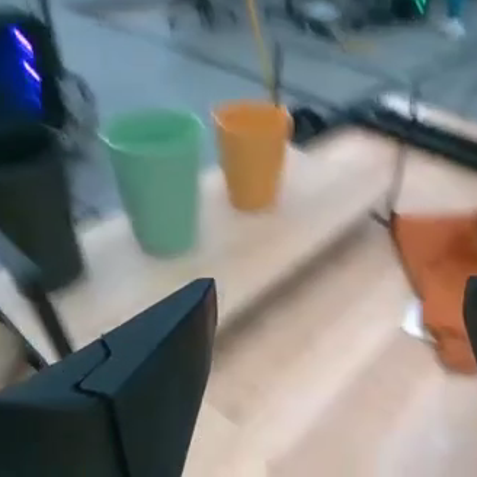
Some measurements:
Question: What gripper opening do I need for the orange cup in cm? Reply in plain English.
Answer: Looks like 6.9 cm.

Question: Check the length of the orange cup. I need it in cm. Reply in plain English.
Answer: I make the orange cup about 11.6 cm.

Question: What's the camera depth reading for the orange cup in cm? Reply in plain English.
Answer: Close to 50.6 cm.

